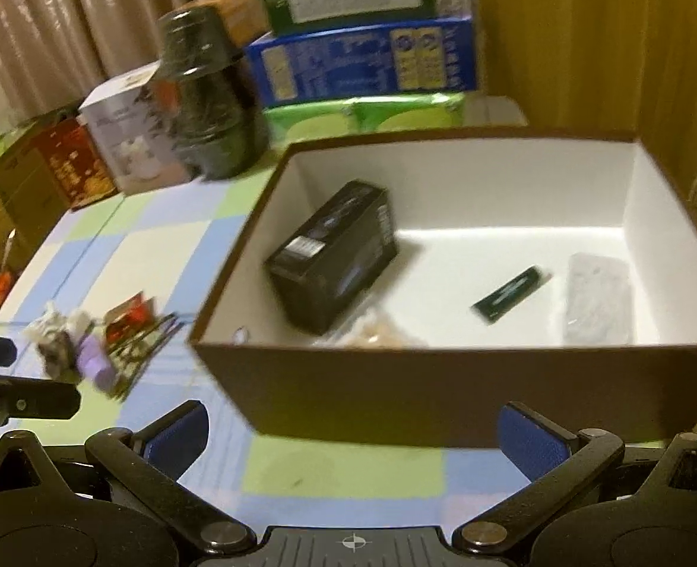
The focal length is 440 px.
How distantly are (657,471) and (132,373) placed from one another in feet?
1.419

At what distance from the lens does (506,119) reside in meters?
0.603

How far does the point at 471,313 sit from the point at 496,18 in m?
0.499

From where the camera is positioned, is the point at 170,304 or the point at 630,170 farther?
the point at 170,304

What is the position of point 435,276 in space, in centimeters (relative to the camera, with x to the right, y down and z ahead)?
(8.1, -0.7, 40.7)

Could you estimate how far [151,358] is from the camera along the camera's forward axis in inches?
16.04

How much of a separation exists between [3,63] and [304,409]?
206.1cm

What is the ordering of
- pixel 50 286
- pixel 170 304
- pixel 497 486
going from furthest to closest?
pixel 50 286
pixel 170 304
pixel 497 486

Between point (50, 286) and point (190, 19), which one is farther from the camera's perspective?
point (50, 286)

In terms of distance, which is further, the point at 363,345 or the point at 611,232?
the point at 611,232

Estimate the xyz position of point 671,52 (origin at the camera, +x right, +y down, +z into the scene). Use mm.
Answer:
(565, -415, 548)

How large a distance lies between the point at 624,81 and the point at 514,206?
1.535ft

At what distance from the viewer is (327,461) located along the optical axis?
300mm

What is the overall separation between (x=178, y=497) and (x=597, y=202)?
0.438 metres

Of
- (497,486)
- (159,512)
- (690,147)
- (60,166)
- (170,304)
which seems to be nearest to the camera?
(159,512)

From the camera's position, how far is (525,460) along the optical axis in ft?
0.343

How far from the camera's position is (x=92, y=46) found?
128.9 centimetres

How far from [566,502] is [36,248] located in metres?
1.454

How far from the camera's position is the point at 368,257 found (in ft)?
1.287

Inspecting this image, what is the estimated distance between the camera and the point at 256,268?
1.101ft

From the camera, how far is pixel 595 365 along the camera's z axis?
198 millimetres

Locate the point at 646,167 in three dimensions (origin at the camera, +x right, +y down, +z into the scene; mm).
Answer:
(263, -106, 321)

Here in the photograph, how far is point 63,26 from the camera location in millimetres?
1199
